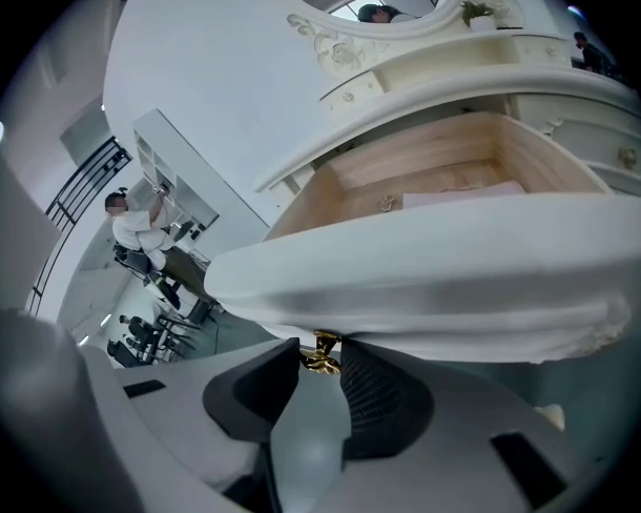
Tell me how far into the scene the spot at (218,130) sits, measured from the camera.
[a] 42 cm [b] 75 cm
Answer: b
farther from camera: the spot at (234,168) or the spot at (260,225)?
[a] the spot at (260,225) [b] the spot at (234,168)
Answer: a
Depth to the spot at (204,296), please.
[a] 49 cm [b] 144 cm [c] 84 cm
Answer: b
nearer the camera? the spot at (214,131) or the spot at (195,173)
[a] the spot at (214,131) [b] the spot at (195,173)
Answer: a
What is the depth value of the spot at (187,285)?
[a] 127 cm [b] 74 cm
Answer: a
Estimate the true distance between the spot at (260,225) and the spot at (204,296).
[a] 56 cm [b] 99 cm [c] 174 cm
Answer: b
